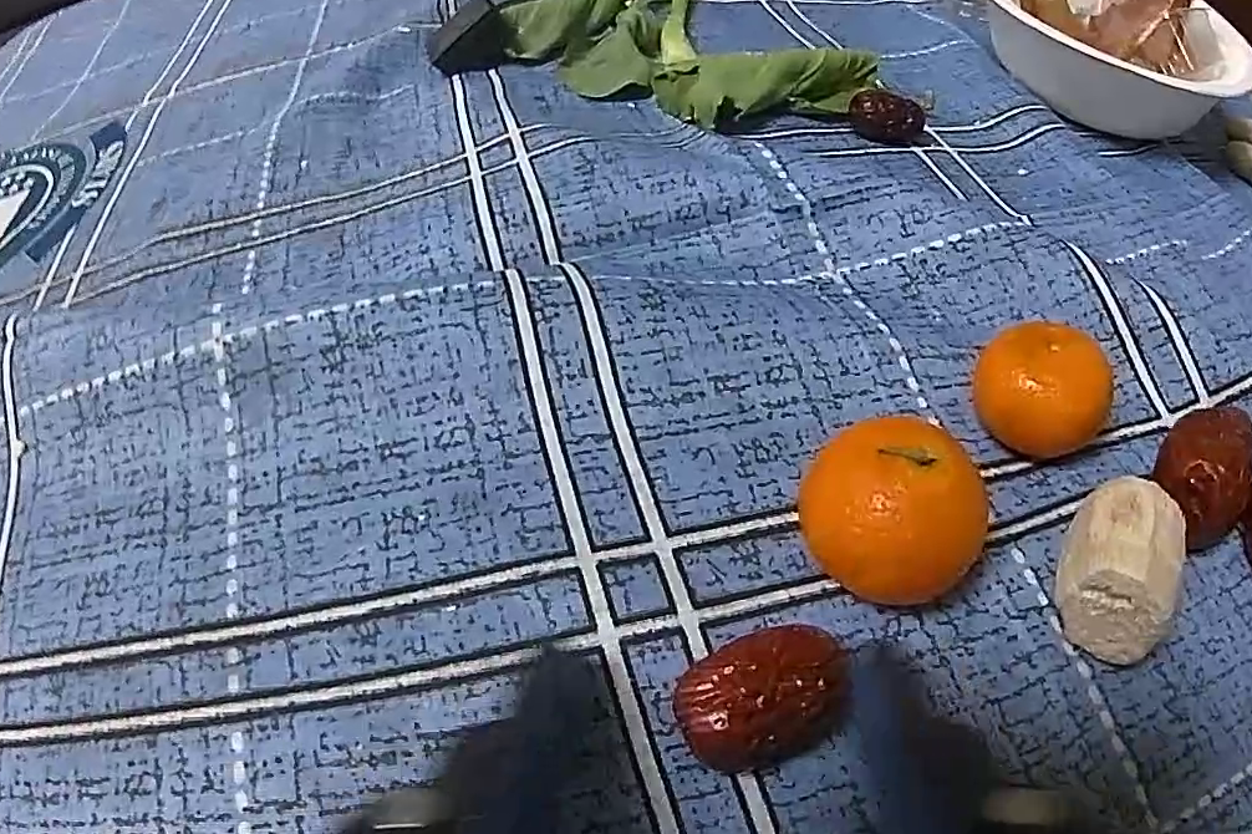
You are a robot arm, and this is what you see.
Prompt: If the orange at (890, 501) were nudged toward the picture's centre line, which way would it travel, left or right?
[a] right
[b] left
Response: b

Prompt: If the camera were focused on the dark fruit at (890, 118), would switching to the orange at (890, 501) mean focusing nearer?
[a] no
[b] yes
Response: b

